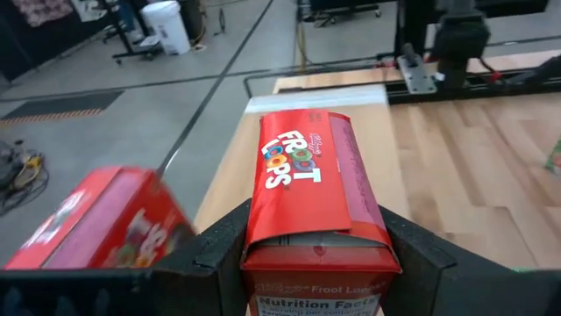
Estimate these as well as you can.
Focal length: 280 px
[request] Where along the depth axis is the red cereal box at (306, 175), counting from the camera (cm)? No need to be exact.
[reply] Approximately 9cm.
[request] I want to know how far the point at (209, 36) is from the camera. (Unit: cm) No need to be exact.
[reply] Approximately 410cm.
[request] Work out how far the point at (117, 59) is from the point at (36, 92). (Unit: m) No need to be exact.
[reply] Approximately 1.08m.
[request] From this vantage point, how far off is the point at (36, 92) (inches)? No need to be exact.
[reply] Approximately 144in.
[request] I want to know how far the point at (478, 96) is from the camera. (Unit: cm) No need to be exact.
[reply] Approximately 57cm.
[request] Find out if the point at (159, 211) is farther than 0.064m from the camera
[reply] Yes.
